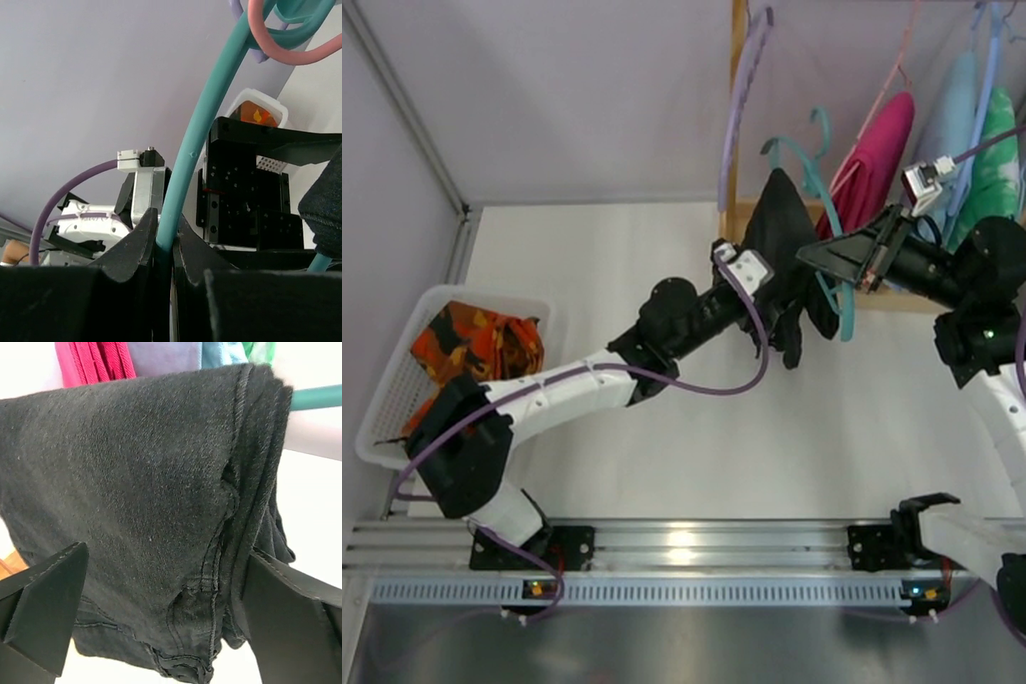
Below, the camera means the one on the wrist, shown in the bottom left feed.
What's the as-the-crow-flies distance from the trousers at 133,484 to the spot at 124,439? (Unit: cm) 1.8 cm
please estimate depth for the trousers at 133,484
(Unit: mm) 113 mm
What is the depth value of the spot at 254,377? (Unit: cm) 8.7 cm
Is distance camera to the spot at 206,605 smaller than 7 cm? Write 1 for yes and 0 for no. 0
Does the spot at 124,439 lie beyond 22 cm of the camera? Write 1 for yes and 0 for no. 0
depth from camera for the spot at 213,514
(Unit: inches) 4.1 in
